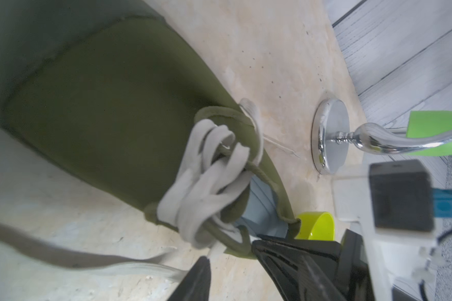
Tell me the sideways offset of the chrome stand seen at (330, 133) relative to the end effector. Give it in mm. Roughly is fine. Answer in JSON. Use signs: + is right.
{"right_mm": 161}
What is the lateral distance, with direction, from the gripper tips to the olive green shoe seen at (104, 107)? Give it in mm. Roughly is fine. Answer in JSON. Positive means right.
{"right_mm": -86}
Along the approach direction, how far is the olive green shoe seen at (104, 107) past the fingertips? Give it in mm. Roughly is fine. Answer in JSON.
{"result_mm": 43}
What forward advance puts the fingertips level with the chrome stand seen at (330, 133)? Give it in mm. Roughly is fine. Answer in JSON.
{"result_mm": 259}
